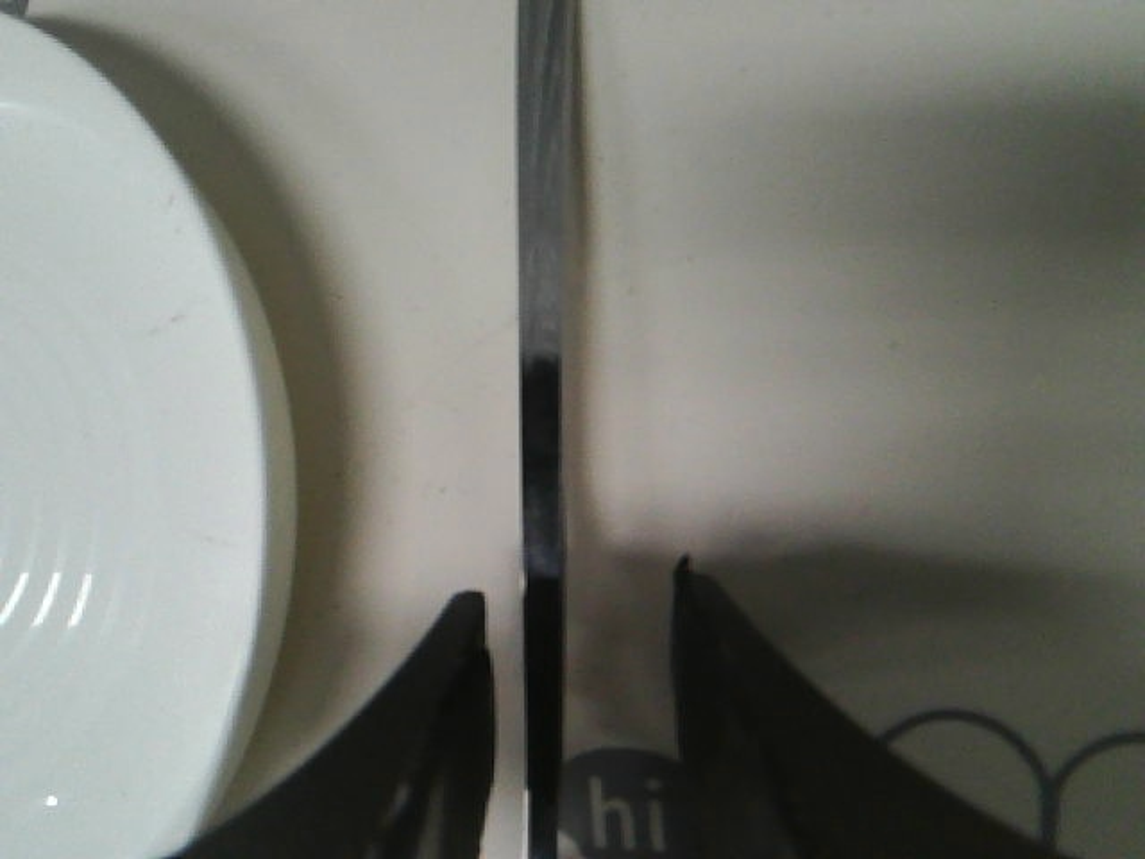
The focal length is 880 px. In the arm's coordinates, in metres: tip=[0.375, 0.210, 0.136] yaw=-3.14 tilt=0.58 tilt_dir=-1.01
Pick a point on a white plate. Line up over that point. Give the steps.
White plate: pixel (149, 478)
Going straight down, the gripper lands at: (623, 635)
Gap right in the picture ~ -0.086 m
Gap up in the picture ~ 0.025 m
Picture right, in the arm's axes = (cos(yaw), sin(yaw)) = (cos(-3.14), sin(-3.14)) = (-1.000, -0.002)
Picture up, in the arm's axes = (-sin(yaw), cos(yaw)) = (0.002, -1.000)
Move = gap right * picture right + gap up * picture up = -0.086 * (-1.000, -0.002) + 0.025 * (0.002, -1.000) = (0.086, -0.025) m
Goal = tip + move = (0.375, 0.210) + (0.086, -0.025) = (0.461, 0.185) m
Length of the move = sqrt(0.086**2 + (-0.025)**2) = 0.090 m
Lined up already (within 0.02 m)? 0.090 >= 0.02, so no
